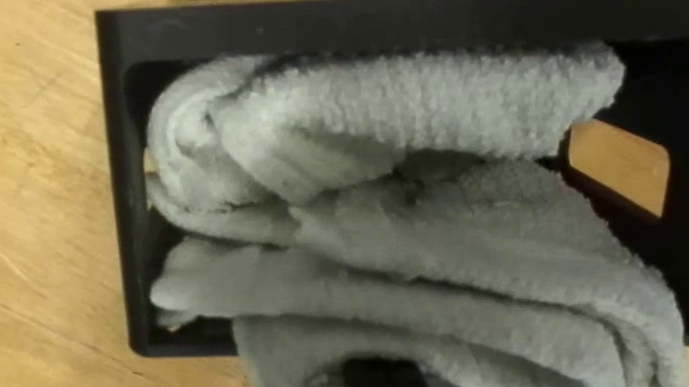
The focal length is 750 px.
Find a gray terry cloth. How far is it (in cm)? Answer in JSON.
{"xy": [446, 264], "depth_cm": 14.8}
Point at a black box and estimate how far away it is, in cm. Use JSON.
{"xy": [683, 31], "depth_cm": 14.8}
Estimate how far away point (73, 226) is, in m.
0.307
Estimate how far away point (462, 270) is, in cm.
14.7
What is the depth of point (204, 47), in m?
0.152
